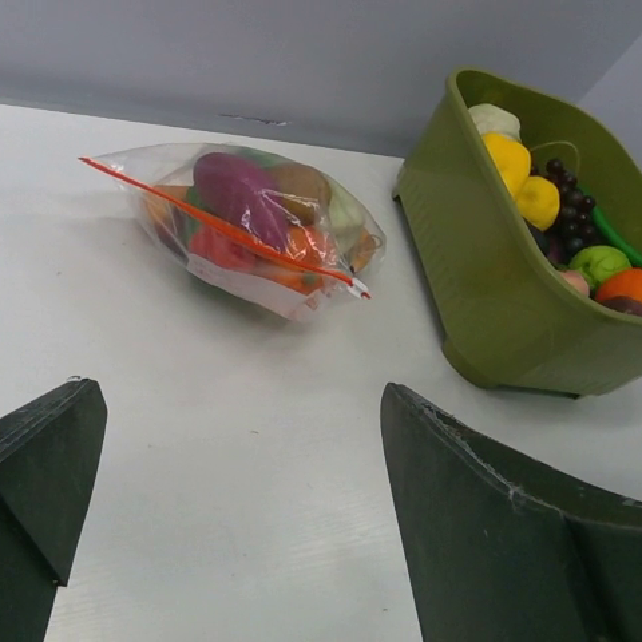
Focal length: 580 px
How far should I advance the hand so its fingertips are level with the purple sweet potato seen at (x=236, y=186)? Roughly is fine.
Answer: about 29 cm
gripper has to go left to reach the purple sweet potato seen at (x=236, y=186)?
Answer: yep
